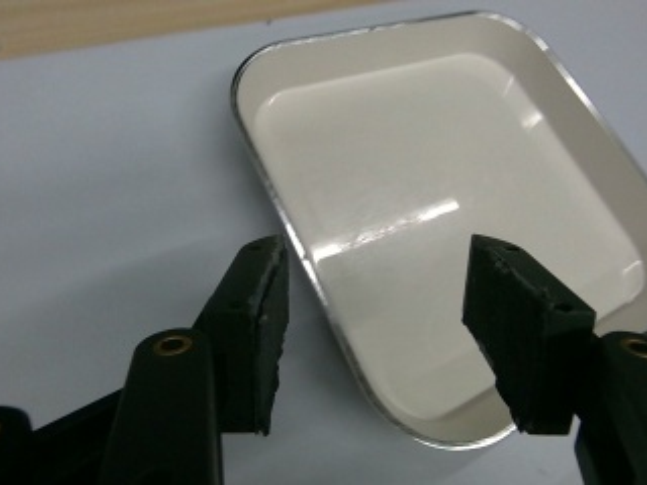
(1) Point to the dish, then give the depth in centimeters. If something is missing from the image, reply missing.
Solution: (437, 152), 19 cm
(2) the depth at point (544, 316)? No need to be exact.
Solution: 7 cm.
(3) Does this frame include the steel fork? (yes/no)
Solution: No.
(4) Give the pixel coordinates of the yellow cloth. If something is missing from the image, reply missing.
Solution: missing
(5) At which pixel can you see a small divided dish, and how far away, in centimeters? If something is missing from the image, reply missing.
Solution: missing
